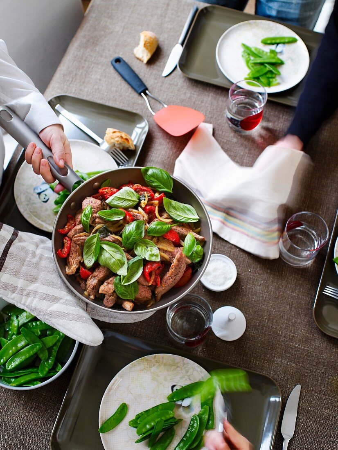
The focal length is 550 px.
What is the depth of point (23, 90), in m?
1.234
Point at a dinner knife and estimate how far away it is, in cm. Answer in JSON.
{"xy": [179, 45], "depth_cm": 144.6}
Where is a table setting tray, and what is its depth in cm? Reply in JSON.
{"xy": [208, 43], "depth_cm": 146.7}
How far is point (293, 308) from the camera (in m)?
1.191
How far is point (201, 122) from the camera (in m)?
1.342
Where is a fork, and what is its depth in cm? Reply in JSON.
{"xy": [93, 136], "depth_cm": 133.0}
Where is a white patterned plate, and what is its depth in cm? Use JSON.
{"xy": [41, 191], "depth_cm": 125.4}
